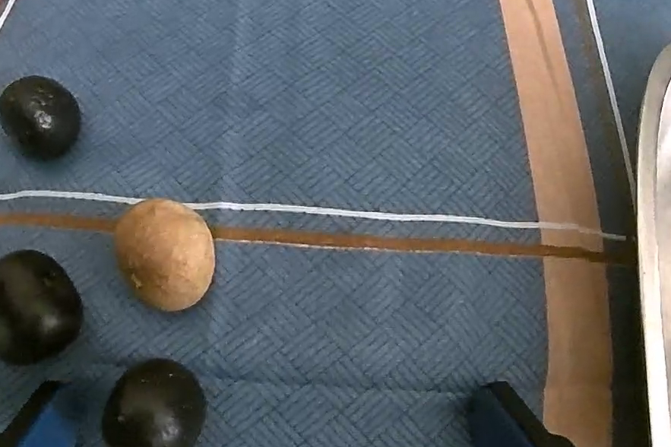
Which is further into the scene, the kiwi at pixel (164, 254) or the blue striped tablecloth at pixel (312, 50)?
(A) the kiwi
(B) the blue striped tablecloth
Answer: B
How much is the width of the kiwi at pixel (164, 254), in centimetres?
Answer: 2.3 centimetres
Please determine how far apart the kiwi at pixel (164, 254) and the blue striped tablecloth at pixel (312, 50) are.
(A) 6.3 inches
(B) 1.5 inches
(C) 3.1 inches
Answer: C
